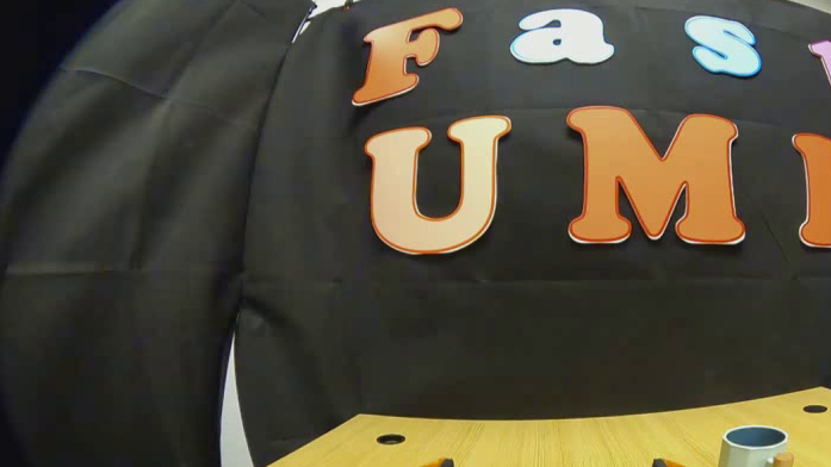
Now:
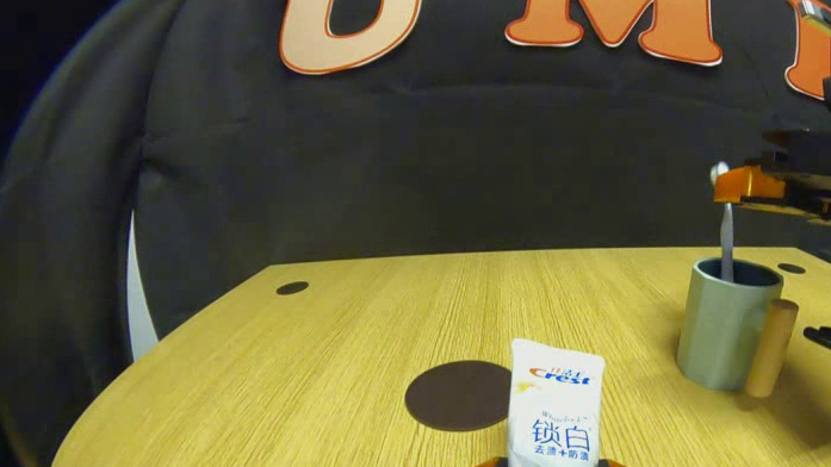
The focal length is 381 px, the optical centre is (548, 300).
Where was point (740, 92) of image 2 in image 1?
[762, 261]
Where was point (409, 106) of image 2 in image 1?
[493, 295]
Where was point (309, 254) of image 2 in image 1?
[401, 411]
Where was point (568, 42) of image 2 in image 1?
[619, 238]
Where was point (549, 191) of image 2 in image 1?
[607, 366]
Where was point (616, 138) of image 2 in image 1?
[660, 320]
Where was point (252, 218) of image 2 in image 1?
[348, 370]
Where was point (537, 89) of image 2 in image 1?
[595, 282]
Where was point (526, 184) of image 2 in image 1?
[589, 361]
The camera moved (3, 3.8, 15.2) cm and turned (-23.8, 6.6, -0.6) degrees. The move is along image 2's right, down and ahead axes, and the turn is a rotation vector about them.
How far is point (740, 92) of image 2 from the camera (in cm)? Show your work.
In image 1: (762, 261)
Lens distortion: too large to triangulate
Depth by eye ≈ 52.9 cm
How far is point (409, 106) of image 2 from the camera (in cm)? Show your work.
In image 1: (493, 295)
Lens distortion: too large to triangulate
Depth by eye ≈ 49.1 cm
